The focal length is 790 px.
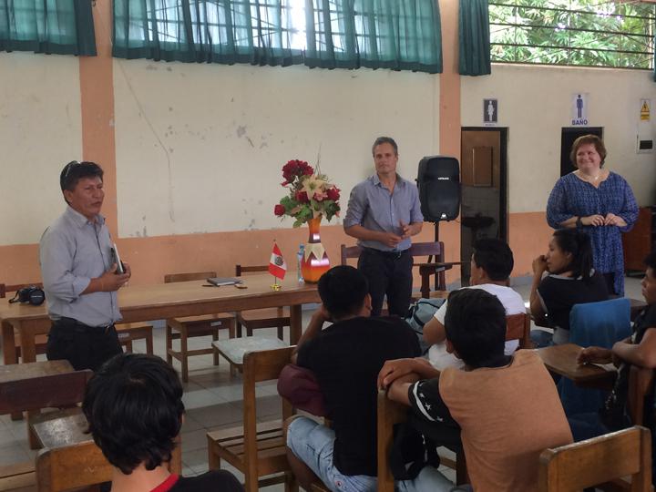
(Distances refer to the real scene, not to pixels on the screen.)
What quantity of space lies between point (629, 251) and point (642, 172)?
1.02m

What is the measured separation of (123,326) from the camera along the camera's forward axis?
5082mm

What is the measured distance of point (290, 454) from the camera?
288 cm

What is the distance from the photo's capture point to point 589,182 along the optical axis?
5.27 metres

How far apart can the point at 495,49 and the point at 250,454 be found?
7.19 m

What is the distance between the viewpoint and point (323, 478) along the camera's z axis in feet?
8.70

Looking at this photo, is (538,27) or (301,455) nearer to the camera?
(301,455)

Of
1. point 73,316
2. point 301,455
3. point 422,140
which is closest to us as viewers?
point 301,455

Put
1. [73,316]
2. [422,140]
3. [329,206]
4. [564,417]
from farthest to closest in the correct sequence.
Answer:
[422,140], [329,206], [73,316], [564,417]

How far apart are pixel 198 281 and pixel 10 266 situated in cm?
222

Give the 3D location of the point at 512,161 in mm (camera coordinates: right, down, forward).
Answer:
(2110, -964, 9016)

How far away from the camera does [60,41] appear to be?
6395mm

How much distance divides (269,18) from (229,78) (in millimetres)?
661

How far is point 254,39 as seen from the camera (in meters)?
7.20

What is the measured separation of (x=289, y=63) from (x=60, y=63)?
6.68ft

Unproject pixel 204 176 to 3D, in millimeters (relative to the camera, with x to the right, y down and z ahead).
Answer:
(-1125, -635, 7188)

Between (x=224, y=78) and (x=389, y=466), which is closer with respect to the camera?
(x=389, y=466)

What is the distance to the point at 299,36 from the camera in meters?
7.43

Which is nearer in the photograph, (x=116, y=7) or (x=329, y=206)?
(x=329, y=206)

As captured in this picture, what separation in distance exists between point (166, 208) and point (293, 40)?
1.98m

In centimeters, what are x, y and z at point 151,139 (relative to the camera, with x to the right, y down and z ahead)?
(-155, -93, 692)

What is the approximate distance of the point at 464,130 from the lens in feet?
29.1

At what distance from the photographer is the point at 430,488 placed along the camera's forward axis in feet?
7.79
